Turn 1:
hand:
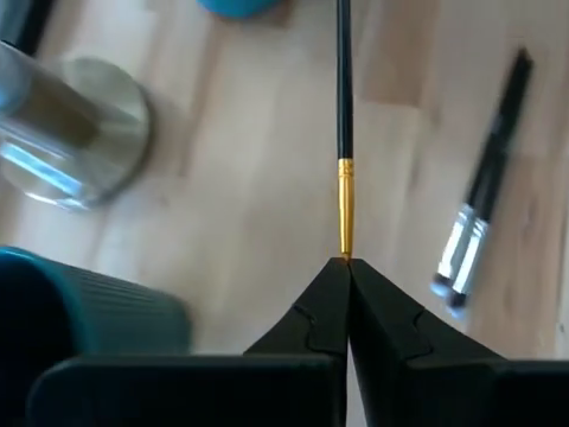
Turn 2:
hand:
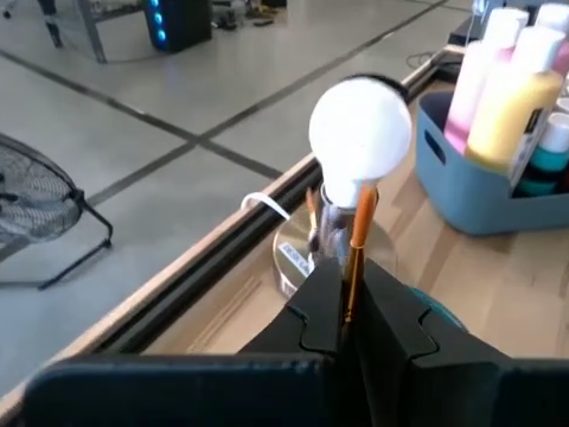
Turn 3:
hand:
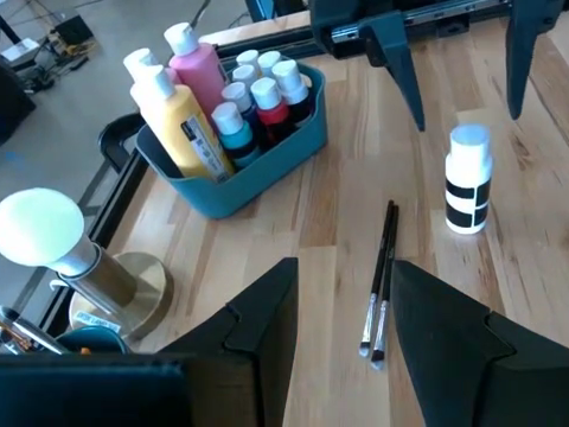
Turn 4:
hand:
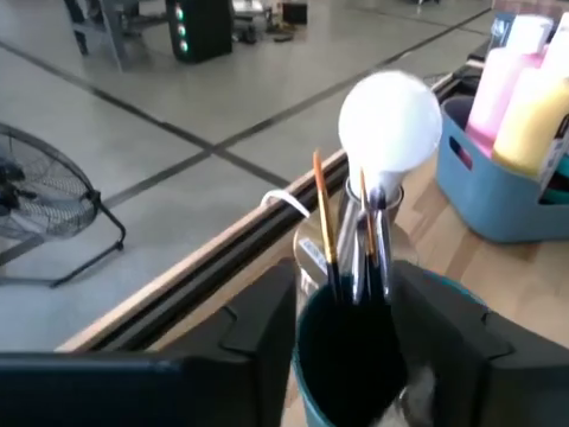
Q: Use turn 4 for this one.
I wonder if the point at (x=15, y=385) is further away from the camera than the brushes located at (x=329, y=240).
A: no
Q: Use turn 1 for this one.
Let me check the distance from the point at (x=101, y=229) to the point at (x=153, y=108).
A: about 3.4 inches
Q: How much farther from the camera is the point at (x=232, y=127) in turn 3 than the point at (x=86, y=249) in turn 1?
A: 5.4 inches
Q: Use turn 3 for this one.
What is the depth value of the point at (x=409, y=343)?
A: about 3.4 inches
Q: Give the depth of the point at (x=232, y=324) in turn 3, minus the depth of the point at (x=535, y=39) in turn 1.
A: -6.0 inches
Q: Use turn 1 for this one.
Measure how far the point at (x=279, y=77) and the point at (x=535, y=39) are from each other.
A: about 6.2 inches
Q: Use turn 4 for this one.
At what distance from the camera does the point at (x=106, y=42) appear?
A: about 139.7 inches
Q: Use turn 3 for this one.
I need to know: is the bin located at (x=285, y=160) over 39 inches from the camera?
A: no
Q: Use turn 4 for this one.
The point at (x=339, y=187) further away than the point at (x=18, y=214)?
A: no
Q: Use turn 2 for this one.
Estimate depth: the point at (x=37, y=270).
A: about 56.2 inches
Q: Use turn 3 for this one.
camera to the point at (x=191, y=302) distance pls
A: about 14.7 inches
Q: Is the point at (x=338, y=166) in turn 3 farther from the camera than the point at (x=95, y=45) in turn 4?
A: no
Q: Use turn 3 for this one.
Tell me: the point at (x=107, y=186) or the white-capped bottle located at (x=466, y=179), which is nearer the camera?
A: the white-capped bottle located at (x=466, y=179)
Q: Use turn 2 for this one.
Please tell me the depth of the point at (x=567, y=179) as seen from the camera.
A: about 12.6 inches
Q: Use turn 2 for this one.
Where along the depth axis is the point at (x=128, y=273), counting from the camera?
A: about 55.9 inches
